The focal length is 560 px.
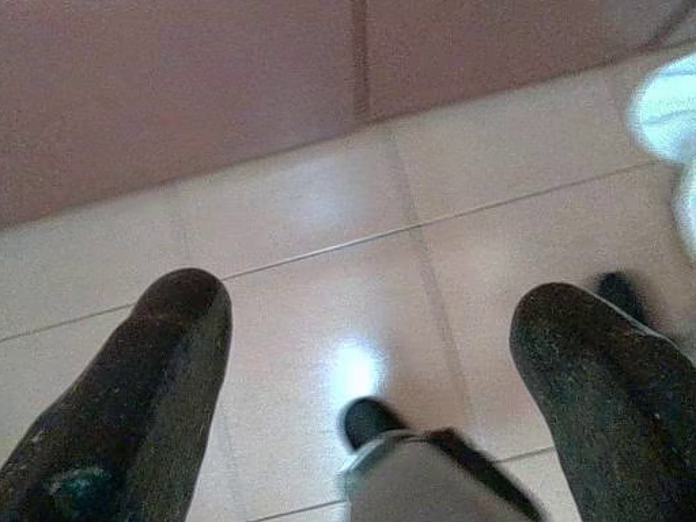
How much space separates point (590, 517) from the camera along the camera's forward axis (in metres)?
0.08

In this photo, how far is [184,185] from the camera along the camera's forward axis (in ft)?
2.26

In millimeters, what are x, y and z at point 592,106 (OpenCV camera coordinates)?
(308, -195, 692)

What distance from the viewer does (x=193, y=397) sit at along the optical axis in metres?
0.08

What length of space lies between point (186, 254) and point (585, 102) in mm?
543

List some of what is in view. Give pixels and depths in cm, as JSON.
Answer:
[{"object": "pale tiled floor", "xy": [306, 208], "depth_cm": 69.6}]

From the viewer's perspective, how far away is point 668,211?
665 millimetres

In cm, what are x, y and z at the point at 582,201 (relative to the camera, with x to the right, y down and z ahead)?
(28.8, -7.3, 67.5)

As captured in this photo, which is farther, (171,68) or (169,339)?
(171,68)

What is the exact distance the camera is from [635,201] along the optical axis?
667 mm

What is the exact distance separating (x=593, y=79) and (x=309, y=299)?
45.7 centimetres

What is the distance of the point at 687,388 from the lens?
6.7cm

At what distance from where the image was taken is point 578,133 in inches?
27.12

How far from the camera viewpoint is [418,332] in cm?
66.9

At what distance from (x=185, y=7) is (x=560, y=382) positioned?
376mm

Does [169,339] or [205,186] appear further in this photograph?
[205,186]

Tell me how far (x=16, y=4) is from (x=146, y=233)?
38.8cm

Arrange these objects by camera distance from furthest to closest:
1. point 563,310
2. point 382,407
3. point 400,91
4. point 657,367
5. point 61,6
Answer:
point 382,407
point 400,91
point 61,6
point 563,310
point 657,367
